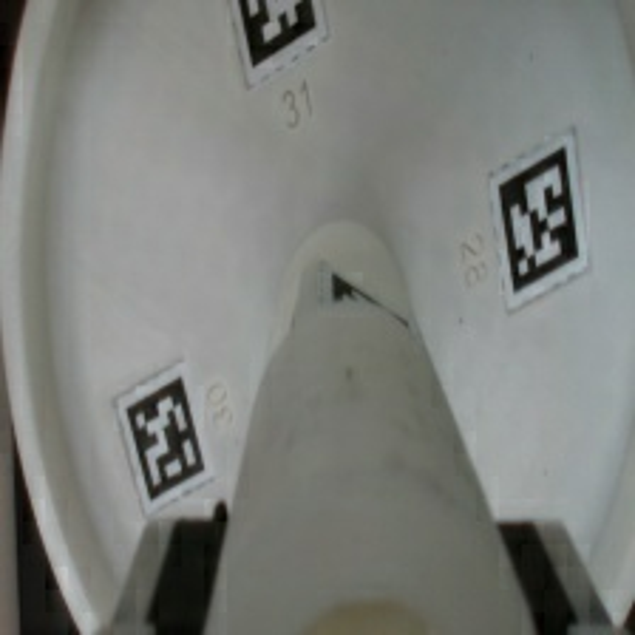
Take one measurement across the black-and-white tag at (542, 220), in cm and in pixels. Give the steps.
Actual span ≈ 2.5 cm
Opposite edges: (498, 227), (582, 215)
Apparent span = √((582 - 498)² + (227 - 215)²) = 85 px
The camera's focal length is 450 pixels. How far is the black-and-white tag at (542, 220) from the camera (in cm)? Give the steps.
Distance from the camera = focal length · actual span / apparent span = 450 · 2.5 / 85 = 13.2 cm
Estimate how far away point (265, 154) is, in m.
0.137
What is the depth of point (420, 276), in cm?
14.1
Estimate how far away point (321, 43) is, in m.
0.132
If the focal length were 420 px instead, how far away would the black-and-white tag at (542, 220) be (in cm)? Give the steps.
Distance from the camera = focal length · actual span / apparent span = 420 · 2.5 / 85 = 12.4 cm
